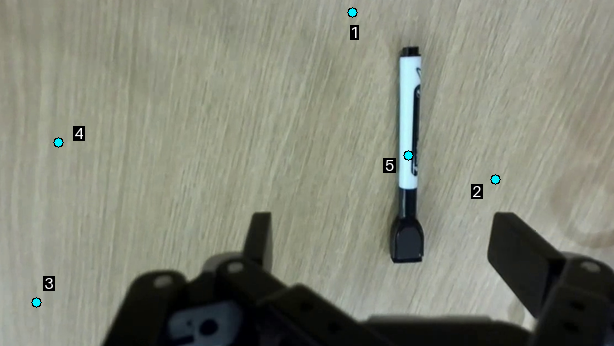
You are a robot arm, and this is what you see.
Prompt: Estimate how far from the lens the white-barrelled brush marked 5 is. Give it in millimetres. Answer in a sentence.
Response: In camera coordinates, the white-barrelled brush marked 5 has a depth of 218 millimetres.

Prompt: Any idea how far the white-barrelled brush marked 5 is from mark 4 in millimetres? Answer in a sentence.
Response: In the real scene, the white-barrelled brush marked 5 and mark 4 are separated by 189 millimetres, point to point.

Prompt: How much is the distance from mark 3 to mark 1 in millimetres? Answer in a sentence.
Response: Mark 1 lies at a distance from mark 3 of about 250 millimetres.

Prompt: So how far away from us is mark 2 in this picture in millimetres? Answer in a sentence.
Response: In this image, the depth of mark 2 is roughly 235 millimetres.

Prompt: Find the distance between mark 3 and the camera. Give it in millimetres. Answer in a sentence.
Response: Relative to the camera, mark 3 sits at a depth of 246 millimetres.

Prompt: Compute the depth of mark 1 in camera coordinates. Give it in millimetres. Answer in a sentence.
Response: Mark 1 sits 207 millimetres from the camera.

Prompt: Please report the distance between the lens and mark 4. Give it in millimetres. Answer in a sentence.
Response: Mark 4 sits 219 millimetres from the camera.

